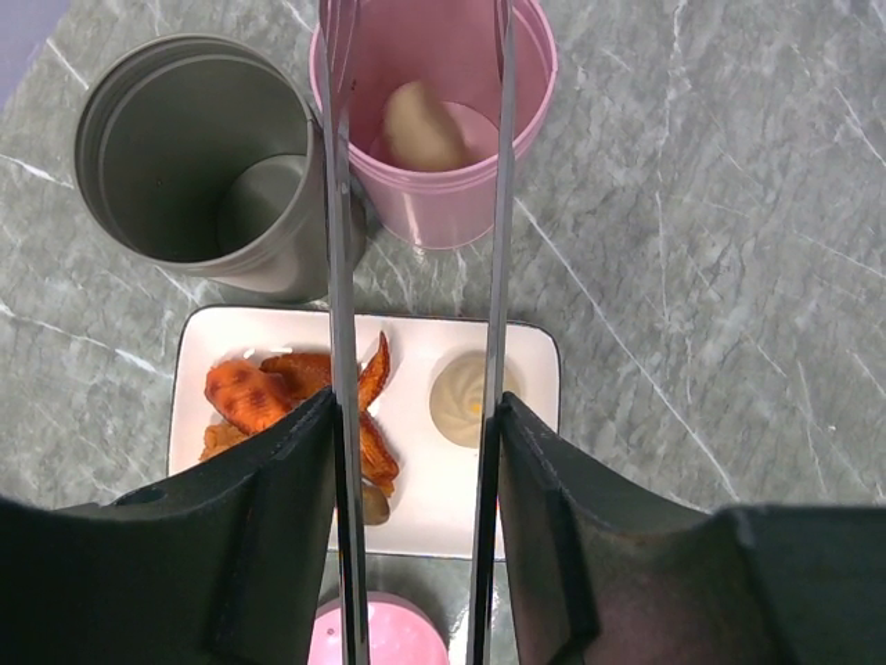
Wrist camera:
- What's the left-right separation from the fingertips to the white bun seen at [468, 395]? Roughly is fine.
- right by 0.02 meters
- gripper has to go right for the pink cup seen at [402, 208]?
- no
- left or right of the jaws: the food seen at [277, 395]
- left
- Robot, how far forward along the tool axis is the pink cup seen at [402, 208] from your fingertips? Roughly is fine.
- 0.15 meters
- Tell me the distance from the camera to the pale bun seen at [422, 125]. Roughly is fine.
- 0.30 meters
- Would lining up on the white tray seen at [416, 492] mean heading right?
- no
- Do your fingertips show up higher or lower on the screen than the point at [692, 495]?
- higher
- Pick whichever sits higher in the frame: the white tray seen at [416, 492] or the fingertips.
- the fingertips
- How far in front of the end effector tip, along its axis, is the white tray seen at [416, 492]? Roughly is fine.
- 0.07 meters
